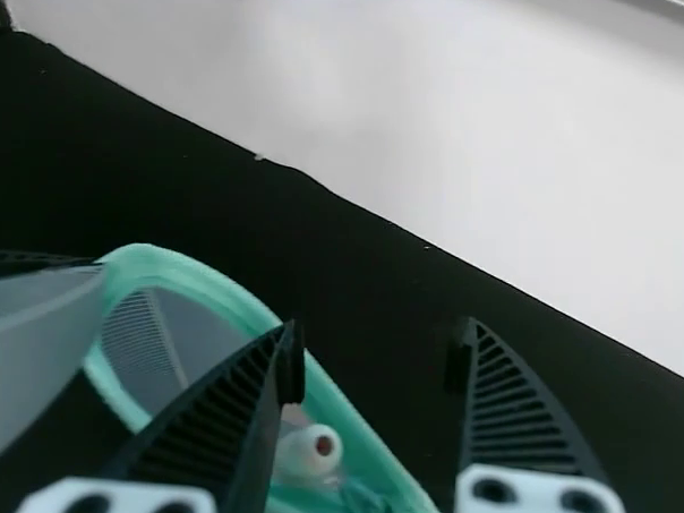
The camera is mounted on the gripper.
The distance from the camera to pixel x=345, y=135 comes out to 0.400 m.
Of the pair pixel x=587, y=22 and pixel x=468, y=274, the one farther out is pixel x=468, y=274.
Pixel x=586, y=80 has a depth from the camera of 0.270 m.
Comparing pixel x=505, y=32 and pixel x=494, y=480, the smaller distance from the camera belongs to pixel x=494, y=480.
The scene depth at pixel x=194, y=237 is 0.415 m.
